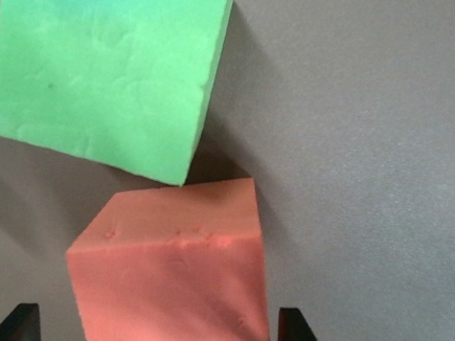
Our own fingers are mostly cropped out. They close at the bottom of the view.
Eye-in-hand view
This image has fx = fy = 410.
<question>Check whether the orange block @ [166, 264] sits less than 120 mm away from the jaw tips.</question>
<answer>Yes</answer>
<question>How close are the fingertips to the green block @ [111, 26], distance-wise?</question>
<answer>The fingertips are 11.7 cm from the green block @ [111, 26].</answer>
